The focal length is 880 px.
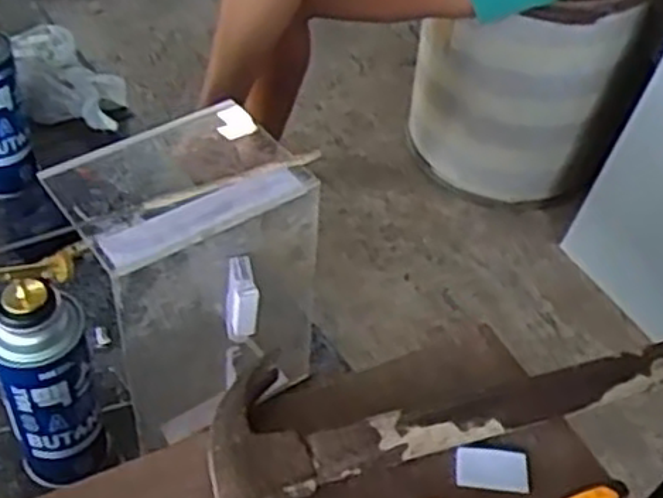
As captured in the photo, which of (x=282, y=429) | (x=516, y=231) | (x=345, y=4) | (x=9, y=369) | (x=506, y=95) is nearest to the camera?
(x=282, y=429)

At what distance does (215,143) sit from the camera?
0.614 meters

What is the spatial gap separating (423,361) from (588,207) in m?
1.177

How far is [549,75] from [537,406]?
111.2 cm

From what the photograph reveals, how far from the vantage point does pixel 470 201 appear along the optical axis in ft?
5.640

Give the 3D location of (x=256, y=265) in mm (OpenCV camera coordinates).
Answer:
(-52, 11, 615)

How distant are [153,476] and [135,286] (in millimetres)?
128

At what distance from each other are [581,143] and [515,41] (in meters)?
0.292

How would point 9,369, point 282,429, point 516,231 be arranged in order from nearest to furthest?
point 282,429 → point 9,369 → point 516,231

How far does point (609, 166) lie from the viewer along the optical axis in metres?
1.588

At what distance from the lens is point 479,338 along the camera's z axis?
1.819 feet

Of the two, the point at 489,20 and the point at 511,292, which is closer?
the point at 489,20

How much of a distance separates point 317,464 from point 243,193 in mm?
200

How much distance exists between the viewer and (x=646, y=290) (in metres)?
1.656

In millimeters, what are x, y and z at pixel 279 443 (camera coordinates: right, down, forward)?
(-27, 102, 461)

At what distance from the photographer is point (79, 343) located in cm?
58.0

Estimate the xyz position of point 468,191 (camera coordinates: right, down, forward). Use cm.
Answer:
(26.6, -11.1, 172.7)

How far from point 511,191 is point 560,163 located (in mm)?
106

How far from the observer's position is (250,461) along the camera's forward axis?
0.451 meters

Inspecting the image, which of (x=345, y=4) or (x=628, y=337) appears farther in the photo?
(x=628, y=337)

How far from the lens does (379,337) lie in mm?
1523

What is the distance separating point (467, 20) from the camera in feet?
4.800

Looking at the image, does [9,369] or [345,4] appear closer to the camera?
[9,369]
